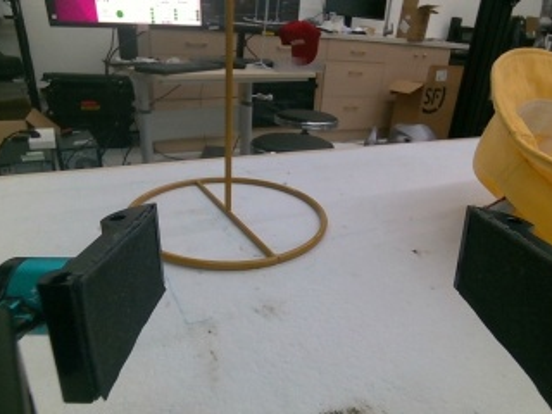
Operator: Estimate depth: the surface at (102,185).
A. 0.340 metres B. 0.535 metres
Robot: A.
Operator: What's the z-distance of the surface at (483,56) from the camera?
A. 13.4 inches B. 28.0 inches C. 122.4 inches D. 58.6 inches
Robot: D.
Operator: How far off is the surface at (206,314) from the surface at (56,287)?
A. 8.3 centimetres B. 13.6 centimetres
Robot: B.
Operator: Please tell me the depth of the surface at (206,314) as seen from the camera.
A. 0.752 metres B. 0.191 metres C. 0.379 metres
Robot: B.
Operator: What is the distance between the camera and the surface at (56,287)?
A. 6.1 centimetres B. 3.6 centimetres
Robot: A.
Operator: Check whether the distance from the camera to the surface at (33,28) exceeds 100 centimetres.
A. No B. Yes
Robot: B.
